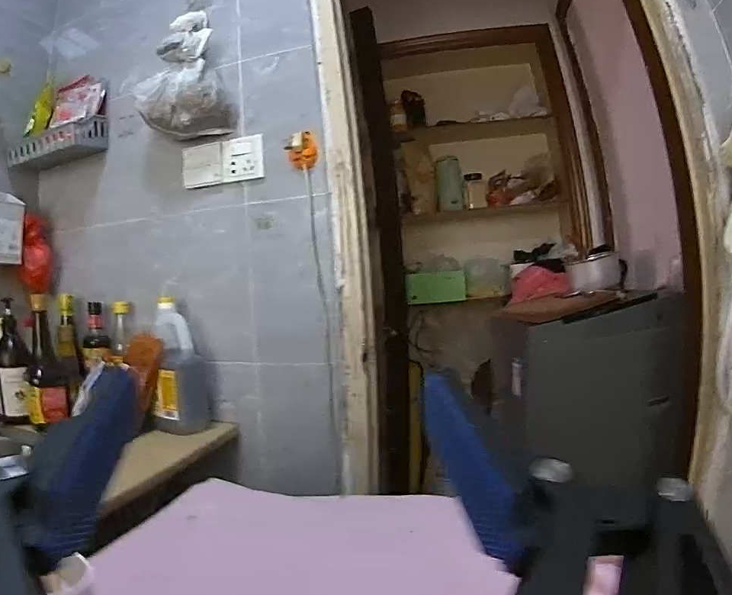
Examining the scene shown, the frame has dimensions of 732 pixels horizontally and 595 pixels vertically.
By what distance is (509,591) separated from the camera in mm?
317

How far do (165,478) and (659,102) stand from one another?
1.15 m

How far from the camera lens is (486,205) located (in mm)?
2015

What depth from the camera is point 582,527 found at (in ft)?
0.25

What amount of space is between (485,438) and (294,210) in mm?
762

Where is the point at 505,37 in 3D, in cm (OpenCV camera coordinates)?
(70.0, -116.0, 187.1)

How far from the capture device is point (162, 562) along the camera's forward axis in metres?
0.36

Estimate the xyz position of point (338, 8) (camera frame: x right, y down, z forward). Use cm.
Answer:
(-3.3, -57.9, 82.1)

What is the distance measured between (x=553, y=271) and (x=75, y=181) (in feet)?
5.47

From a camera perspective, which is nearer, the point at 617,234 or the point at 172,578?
the point at 172,578

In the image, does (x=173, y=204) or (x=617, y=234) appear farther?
(x=617, y=234)

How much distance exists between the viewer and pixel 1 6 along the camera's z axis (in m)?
0.72

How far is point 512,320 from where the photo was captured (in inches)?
50.31

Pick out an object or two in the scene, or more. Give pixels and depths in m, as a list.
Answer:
- cloth (303,564): 0.382 m

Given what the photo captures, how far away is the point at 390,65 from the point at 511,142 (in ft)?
2.24

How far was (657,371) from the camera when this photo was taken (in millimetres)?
1062

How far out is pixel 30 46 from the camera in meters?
0.85

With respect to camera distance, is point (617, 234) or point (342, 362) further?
point (617, 234)
